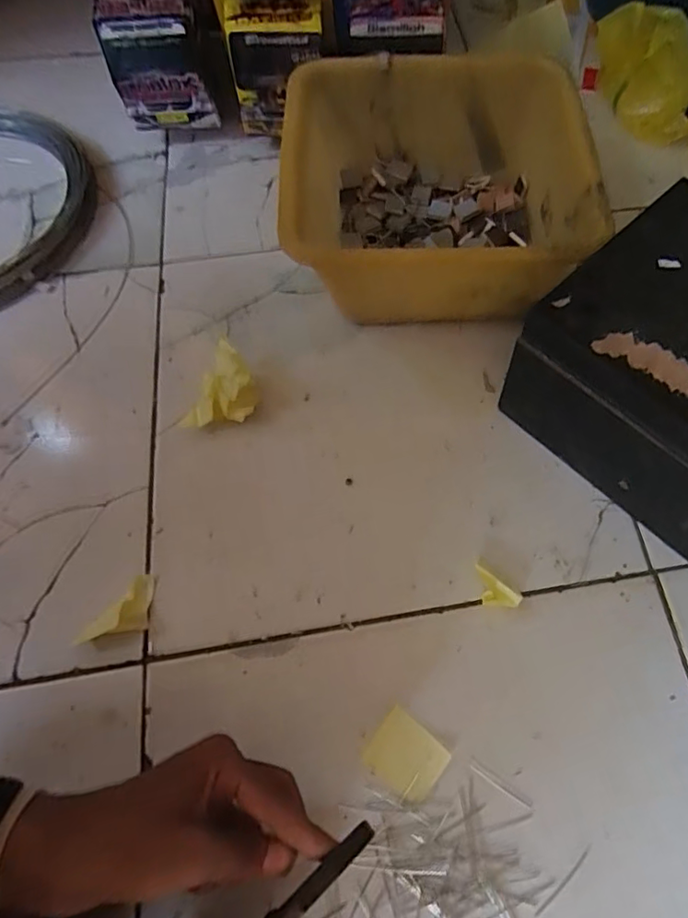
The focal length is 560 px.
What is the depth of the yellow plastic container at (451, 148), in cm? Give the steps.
Edges: (277, 192), (607, 194)
Actual size ≈ 31.9 cm
Size in the image = sqrt((607 - 277)^2 + (194 - 192)^2) = 330 px
Depth = focal length * actual size / size in the image = 560 * 31.9 / 330 = 54.1 cm
